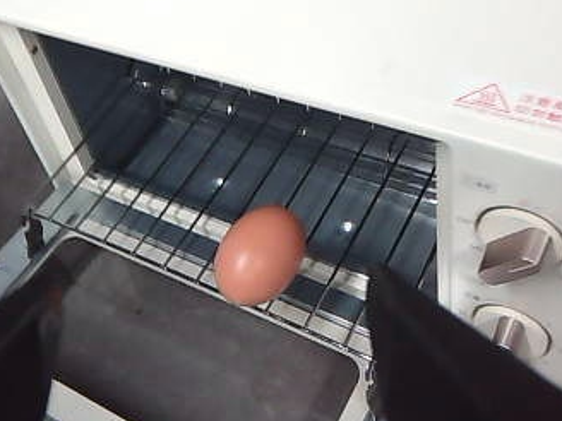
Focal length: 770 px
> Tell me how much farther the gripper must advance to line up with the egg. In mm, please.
~258 millimeters
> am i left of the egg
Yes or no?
yes
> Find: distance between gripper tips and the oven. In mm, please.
~244 millimeters
